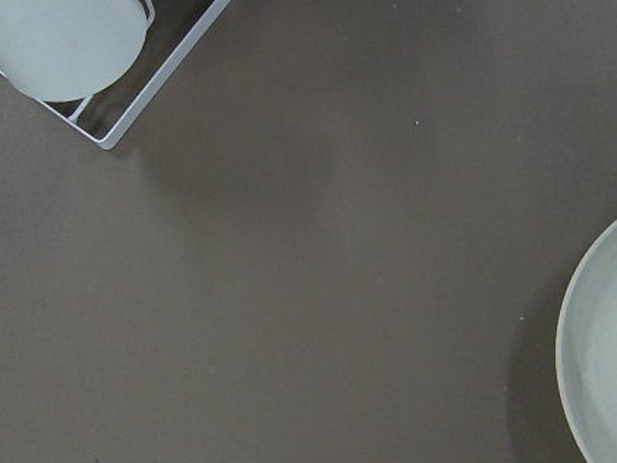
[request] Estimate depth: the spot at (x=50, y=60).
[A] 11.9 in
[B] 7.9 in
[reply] A
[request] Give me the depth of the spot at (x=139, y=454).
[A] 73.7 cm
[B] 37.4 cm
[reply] B
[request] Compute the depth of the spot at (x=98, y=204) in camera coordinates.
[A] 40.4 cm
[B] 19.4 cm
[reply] A
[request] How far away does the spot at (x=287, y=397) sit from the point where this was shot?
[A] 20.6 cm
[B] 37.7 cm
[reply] B
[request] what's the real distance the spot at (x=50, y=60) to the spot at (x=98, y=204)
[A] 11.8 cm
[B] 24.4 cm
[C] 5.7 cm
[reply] A
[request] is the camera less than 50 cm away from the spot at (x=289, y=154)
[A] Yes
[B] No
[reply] A
